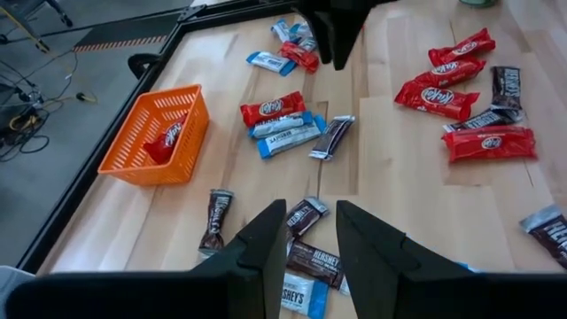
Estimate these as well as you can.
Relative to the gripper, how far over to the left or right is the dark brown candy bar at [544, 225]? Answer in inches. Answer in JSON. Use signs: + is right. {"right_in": 8.3}
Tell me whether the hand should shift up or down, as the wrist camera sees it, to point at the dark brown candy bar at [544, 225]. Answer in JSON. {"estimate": "down"}
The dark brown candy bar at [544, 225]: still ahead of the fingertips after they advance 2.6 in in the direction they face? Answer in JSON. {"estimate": true}
